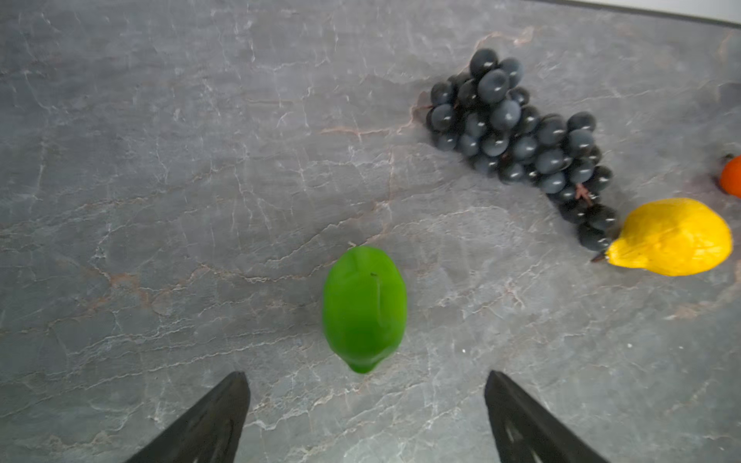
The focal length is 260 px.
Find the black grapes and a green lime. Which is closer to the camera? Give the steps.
Black grapes: pixel (521, 140), depth ≈ 18.8 cm
Green lime: pixel (365, 309), depth ≈ 14.0 cm
Depths: 14.0 < 18.8
Answer: green lime
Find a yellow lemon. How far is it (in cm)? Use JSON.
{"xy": [674, 238], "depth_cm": 18.4}
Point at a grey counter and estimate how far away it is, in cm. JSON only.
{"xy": [160, 180], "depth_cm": 18.6}
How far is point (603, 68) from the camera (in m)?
0.28
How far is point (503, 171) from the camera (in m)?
0.20
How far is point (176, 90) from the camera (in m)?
0.21
